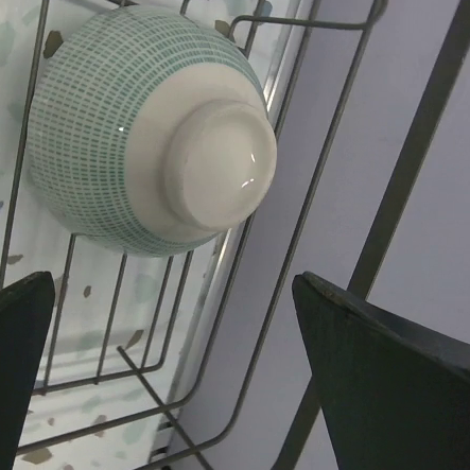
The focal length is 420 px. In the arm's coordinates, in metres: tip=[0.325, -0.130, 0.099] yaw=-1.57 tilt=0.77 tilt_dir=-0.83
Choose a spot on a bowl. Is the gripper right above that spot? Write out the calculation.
Bowl: pixel (151, 137)
Spot straight below the gripper: (131, 249)
Offset right in the picture ≈ 0.002 m
Offset up in the picture ≈ 0.047 m
Picture right, in the arm's axes = (cos(yaw), sin(yaw)) = (cos(-1.57), sin(-1.57)) = (0.001, -1.000)
Picture up, in the arm's axes = (-sin(yaw), cos(yaw)) = (1.000, 0.001)
Move = offset right × picture right + offset up × picture up = 0.002 × (0.001, -1.000) + 0.047 × (1.000, 0.001) = (0.047, -0.002) m
New position = tip + move = (0.325, -0.130) + (0.047, -0.002) = (0.372, -0.132) m
Length of the move = √(0.047² + (-0.002)²) = 0.047 m
Lined up (within 0.02 m)? 0.047 ≥ 0.02, so no
